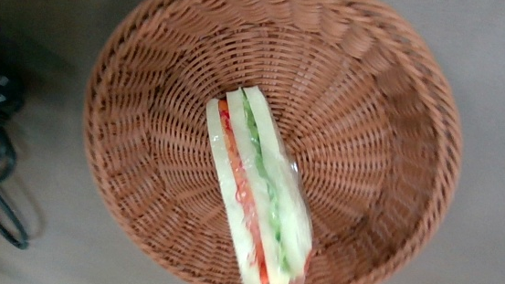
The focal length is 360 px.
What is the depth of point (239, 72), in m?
0.277
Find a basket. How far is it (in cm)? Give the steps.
Location: (384, 114)
Endpoints: (86, 137), (460, 137)
Size in the image = 460 - 86 = 374 px
Physical size ≈ 28.3 cm
Depth = focal length · physical size / size in the image = 360 · 28.3 / 374 = 27.2 cm
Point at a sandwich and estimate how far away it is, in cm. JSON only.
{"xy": [257, 200], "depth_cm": 24.5}
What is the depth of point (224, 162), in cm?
26.0
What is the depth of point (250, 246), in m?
0.242
